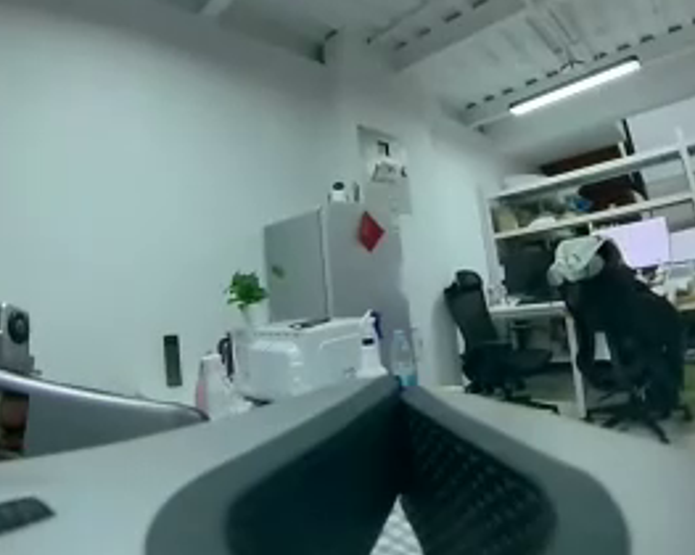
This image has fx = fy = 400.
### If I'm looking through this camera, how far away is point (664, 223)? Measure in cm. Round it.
238

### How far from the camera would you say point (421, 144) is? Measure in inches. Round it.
115

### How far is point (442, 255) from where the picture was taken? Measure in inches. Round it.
116

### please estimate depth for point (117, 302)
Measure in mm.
1638

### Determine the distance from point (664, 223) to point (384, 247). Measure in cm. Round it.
217

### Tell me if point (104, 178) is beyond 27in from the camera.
yes

